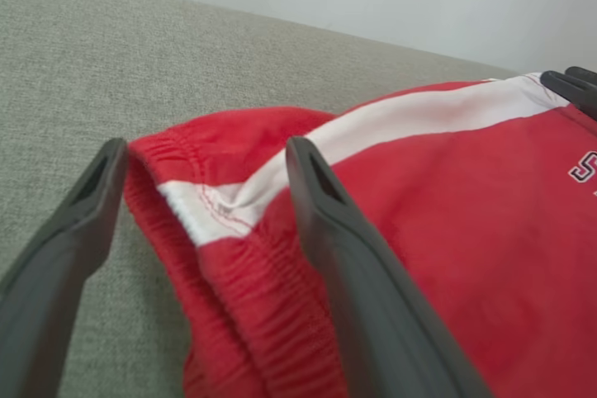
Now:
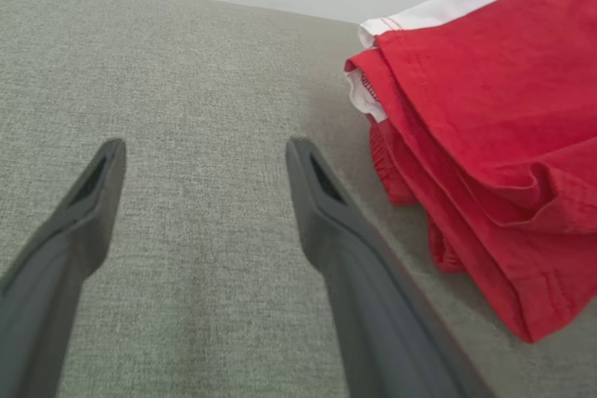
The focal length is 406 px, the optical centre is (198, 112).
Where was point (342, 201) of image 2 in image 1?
on the gripper
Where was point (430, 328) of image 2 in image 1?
on the gripper
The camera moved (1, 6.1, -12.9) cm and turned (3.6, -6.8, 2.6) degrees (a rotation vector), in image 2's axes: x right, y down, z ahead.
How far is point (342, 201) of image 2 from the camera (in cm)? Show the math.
Match in image 1: it moves with the camera, so can't triangulate
Depth ~ 8.2 cm
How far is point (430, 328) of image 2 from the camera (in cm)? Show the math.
Match in image 1: it moves with the camera, so can't triangulate
Depth ~ 5.8 cm
